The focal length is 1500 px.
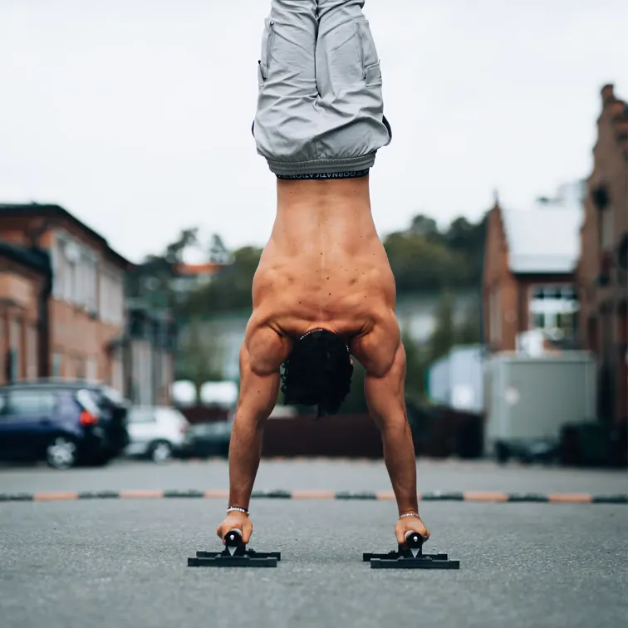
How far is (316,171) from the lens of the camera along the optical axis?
7027 millimetres

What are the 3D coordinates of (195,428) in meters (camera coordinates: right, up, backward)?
(-3.49, -3.36, -44.09)

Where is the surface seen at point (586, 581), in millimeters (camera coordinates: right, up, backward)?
(1117, -1097, -6129)

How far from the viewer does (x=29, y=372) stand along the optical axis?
42688 mm

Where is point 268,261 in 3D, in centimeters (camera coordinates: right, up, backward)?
(-21, 25, -700)

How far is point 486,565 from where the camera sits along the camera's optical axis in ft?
22.4

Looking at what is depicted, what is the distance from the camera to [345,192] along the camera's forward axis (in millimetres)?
7047

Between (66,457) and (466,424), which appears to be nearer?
(66,457)

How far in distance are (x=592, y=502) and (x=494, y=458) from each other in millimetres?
27978

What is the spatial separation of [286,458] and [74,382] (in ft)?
51.1

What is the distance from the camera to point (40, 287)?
43.5 metres

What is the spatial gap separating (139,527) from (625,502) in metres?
6.49

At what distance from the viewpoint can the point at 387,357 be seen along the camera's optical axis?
704 centimetres

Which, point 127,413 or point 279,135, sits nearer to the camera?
point 279,135

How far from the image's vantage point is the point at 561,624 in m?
4.92

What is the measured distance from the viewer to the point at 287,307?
22.7 feet

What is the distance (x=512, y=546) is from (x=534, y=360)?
30.9 metres

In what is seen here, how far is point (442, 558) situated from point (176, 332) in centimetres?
7016

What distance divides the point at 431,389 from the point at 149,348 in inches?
525

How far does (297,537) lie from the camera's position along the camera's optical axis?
8.56 metres

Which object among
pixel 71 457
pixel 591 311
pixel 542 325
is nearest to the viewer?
pixel 71 457

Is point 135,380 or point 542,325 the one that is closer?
point 542,325

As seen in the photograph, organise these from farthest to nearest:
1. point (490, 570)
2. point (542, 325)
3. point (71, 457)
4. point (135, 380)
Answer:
point (135, 380) → point (542, 325) → point (71, 457) → point (490, 570)
